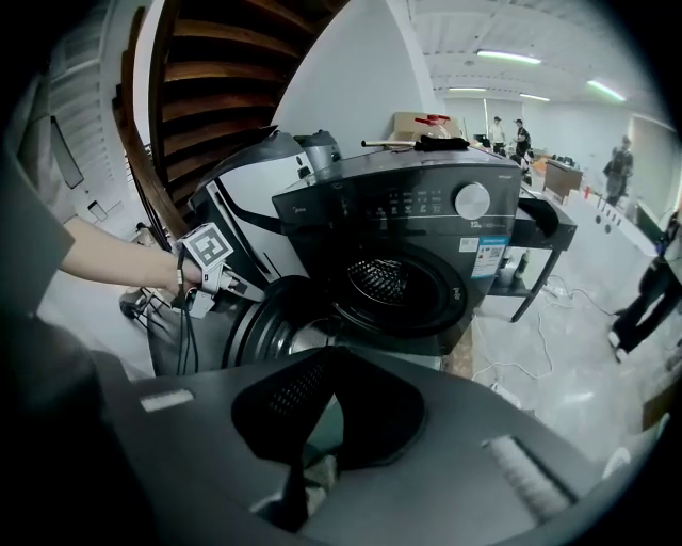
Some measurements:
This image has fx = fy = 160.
Input: i need the depth for the round dial near (473, 201)
Output: 21 cm
Input: If I'm looking through this camera, how far away is the blue sticker near (484, 246)?
Output: 26 cm
Input: Which object, pixel (261, 257) or pixel (213, 178), has more distance to the camera?
Output: pixel (261, 257)
Input: Is pixel (364, 340) nearer the camera than pixel (372, 176), or is it the reverse?
Output: pixel (372, 176)
Input: Length of the straight line joining the round dial near (473, 201) and the blue sticker near (484, 246)?
Output: 11 cm
Input: Taking depth into account, what's the distance between pixel (364, 340) and pixel (211, 160)?
Output: 199 cm
Input: Estimate how far from the lens pixel (200, 306) is.
Output: 23 cm
